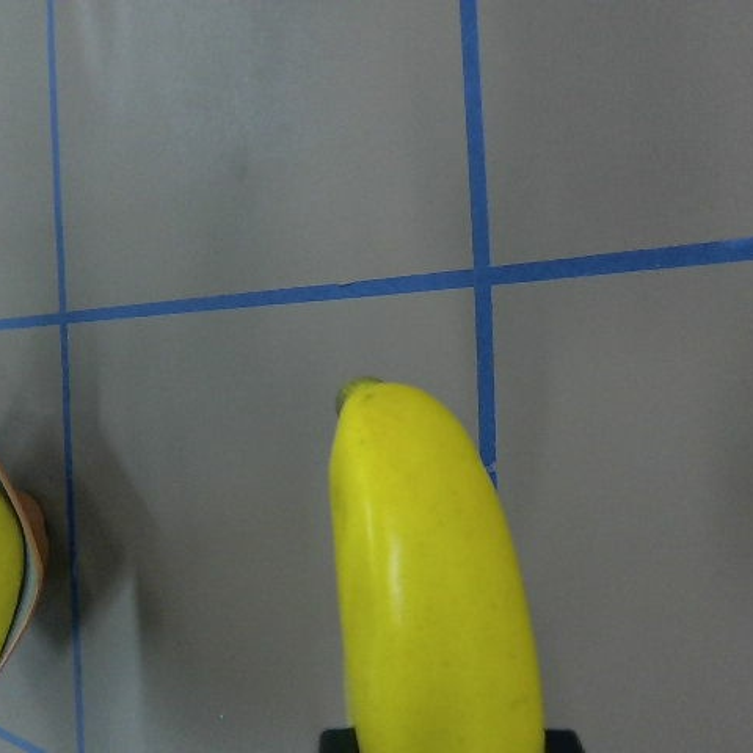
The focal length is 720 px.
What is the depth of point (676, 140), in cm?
33.5
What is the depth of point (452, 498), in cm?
15.1
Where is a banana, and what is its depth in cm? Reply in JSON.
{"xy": [436, 628], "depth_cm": 13.6}
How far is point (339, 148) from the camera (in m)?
0.446
